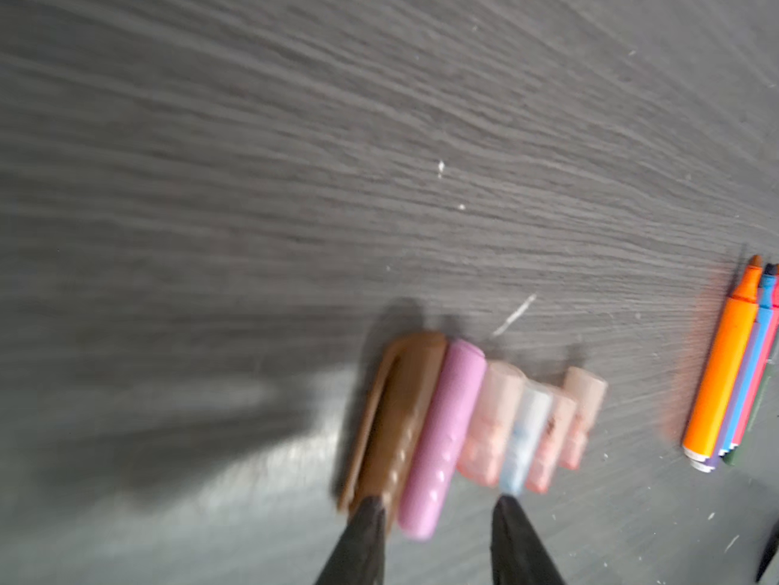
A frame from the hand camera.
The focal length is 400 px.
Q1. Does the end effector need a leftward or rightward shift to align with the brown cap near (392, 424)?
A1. I'm going with left.

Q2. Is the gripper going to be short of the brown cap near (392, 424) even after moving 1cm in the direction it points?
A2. Yes

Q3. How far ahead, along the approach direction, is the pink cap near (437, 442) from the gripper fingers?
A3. 2.8cm ahead.

